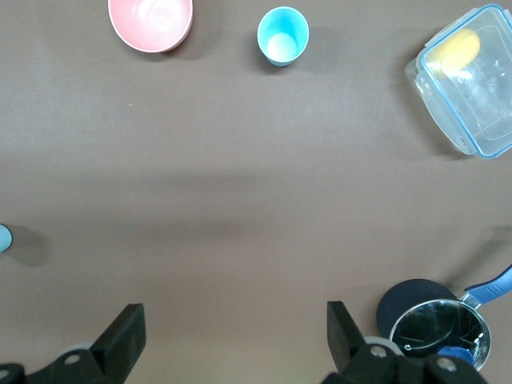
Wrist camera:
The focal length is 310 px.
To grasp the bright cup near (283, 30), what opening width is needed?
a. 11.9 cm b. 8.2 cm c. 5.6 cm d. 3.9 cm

b

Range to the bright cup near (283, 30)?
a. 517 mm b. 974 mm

a

